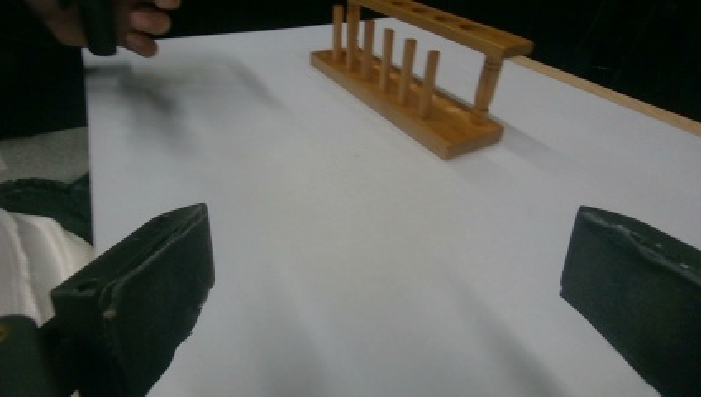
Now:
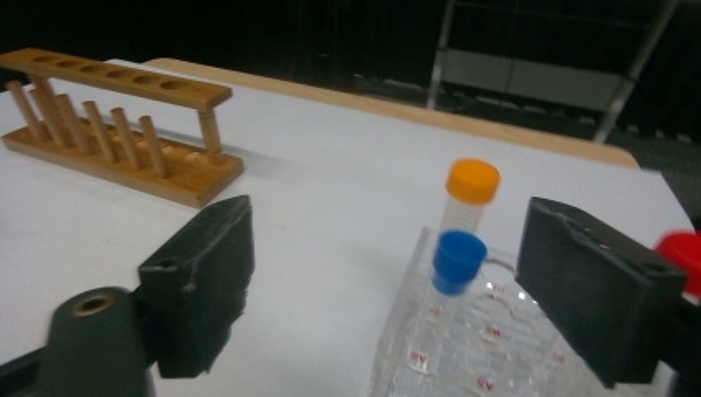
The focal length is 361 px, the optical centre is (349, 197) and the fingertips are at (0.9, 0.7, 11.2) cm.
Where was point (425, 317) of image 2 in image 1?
out of view
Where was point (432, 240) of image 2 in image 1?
out of view
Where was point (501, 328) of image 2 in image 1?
out of view
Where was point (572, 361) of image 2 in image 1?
out of view
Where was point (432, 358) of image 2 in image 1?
out of view
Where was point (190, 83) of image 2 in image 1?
[490, 30]
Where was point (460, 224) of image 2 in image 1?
out of view
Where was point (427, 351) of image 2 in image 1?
out of view
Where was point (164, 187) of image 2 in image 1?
[419, 127]
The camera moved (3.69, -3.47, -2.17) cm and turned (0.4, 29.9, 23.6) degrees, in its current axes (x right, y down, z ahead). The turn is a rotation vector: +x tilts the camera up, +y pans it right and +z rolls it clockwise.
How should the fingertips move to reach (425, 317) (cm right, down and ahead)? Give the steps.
Match in image 1: out of view, so can't triangulate
Depth by eye: about 15.0 cm
Right of the camera = (x - centre x) * depth / focal length = (425 - 349) * 15.0 / 361 = 3.2 cm
Down from the camera = (y - centre y) * depth / focal length = (317 - 197) * 15.0 / 361 = 5.0 cm
From the fingertips = (right, down, depth) - fingertips = (3.2, 5.0, 15.0) - (0.9, 0.7, 11.2) = (2.3, 4.3, 3.8) cm
Between the fingers? no
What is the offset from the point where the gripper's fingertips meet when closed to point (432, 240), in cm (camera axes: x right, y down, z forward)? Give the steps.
Match in image 1: out of view, so can't triangulate
Depth by eye: about 18.8 cm
Right of the camera = (x - centre x) * depth / focal length = (432 - 349) * 18.8 / 361 = 4.3 cm
Down from the camera = (y - centre y) * depth / focal length = (240 - 197) * 18.8 / 361 = 2.2 cm
From the fingertips = (right, down, depth) - fingertips = (4.3, 2.2, 18.8) - (0.9, 0.7, 11.2) = (3.4, 1.5, 7.6) cm
Between the fingers? no
